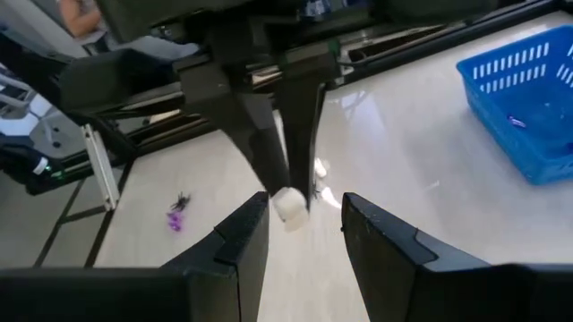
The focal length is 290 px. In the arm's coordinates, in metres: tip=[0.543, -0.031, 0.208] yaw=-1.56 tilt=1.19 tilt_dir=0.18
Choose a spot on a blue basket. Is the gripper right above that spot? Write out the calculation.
Blue basket: pixel (517, 76)
Going straight down, the gripper lands: below the image
Gap right in the image: about 0.207 m
Gap up in the image: about 0.236 m
Image right, in the arm's axes = (cos(yaw), sin(yaw)) = (cos(-1.56), sin(-1.56)) = (0.011, -1.000)
Image up, in the arm's axes = (-sin(yaw), cos(yaw)) = (1.000, 0.011)
Move = gap right * image right + gap up * image up = 0.207 * (0.011, -1.000) + 0.236 * (1.000, 0.011) = (0.238, -0.204) m
New position = tip + move = (0.543, -0.031) + (0.238, -0.204) = (0.781, -0.235) m
Length of the move = sqrt(0.238^2 + (-0.204)^2) = 0.313 m
Lined up (within 0.02 m)? 0.313 >= 0.02, so no
